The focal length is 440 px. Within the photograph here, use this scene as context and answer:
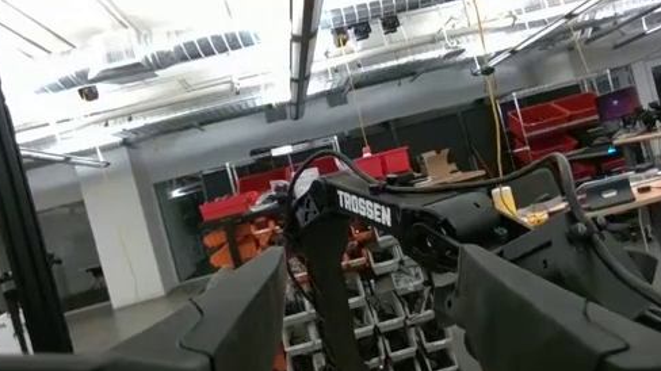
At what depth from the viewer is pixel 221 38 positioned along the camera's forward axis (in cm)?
384.1

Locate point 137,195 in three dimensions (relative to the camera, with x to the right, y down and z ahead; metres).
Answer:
(-2.260, 0.119, 5.092)

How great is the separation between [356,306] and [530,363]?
2.353m

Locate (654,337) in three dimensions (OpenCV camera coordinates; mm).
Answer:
(46, 22, 62)

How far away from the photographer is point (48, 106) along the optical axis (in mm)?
4253

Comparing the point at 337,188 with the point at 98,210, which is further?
the point at 98,210

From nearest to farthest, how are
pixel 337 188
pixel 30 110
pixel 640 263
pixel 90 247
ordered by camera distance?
1. pixel 640 263
2. pixel 337 188
3. pixel 30 110
4. pixel 90 247

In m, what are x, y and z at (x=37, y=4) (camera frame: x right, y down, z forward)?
(-2.115, -1.304, 3.119)

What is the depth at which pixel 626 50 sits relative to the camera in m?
4.911

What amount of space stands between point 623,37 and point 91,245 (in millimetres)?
6511

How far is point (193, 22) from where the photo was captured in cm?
380.3

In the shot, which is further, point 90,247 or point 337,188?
point 90,247

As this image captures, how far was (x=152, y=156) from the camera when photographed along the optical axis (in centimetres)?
516.7

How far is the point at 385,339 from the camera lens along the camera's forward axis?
231.1 cm

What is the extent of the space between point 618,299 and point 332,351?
0.399 m

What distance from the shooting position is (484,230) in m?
0.358

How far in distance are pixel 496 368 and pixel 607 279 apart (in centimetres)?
23.8

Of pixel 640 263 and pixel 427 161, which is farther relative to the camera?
pixel 427 161

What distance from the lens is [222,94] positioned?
4863mm

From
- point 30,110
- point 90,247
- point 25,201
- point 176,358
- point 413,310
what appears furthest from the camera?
point 90,247

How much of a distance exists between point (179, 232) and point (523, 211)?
152.06 inches

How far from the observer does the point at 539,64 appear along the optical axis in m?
5.327

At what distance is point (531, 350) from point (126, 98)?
4.980 metres
